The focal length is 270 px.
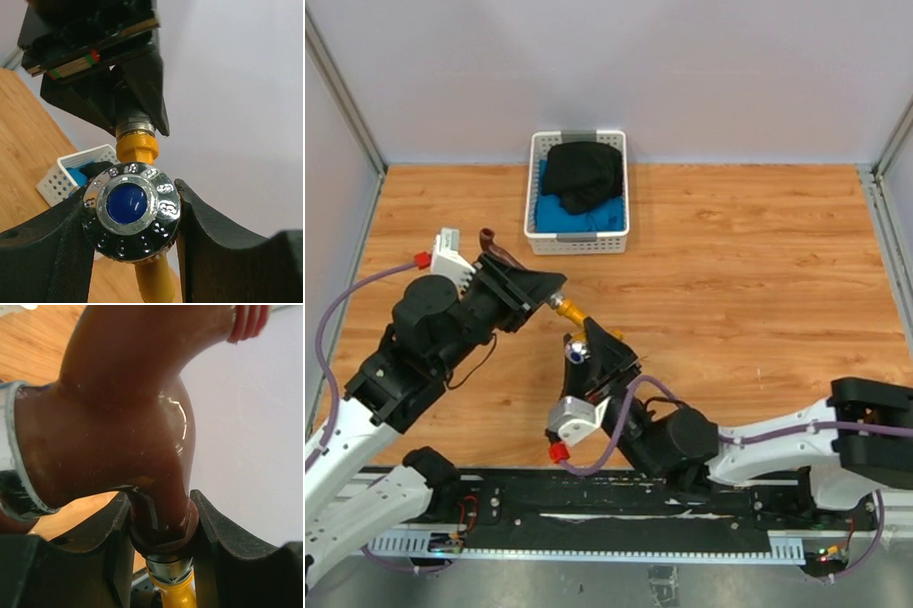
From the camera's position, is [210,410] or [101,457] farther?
[210,410]

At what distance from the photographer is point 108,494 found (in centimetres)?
58.8

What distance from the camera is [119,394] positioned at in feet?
0.229

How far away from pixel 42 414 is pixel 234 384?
851 millimetres

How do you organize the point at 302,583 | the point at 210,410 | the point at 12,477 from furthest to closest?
the point at 210,410 → the point at 12,477 → the point at 302,583

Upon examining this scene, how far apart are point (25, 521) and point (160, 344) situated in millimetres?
62

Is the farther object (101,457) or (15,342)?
(15,342)

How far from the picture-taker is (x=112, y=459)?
76 millimetres

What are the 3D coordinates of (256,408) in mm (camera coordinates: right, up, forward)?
(316, 145, 803)

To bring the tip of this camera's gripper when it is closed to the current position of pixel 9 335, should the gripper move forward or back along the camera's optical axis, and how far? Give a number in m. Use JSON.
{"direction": "forward", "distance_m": 0.275}

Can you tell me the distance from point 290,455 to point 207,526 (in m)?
0.755

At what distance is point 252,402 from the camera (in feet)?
2.663

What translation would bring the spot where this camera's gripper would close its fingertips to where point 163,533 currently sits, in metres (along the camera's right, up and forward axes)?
(-0.003, -0.009, -0.046)

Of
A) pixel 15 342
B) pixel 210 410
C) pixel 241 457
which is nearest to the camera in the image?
pixel 15 342

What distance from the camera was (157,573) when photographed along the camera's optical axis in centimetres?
12.2

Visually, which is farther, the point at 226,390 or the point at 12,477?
the point at 226,390

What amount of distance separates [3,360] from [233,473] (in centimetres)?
65.2

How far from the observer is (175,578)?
12.3 centimetres

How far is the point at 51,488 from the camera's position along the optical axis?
0.247ft

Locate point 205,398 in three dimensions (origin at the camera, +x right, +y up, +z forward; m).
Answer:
(0.177, 0.189, 0.886)

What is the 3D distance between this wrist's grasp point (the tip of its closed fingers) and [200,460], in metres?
0.743

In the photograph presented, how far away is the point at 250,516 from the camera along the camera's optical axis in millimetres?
788

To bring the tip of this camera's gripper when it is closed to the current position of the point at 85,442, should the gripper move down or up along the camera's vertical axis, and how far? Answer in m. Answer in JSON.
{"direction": "up", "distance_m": 0.024}

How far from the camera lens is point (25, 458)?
0.071 m

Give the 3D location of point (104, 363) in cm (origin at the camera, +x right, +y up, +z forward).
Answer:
(-1.1, 2.2, 6.5)
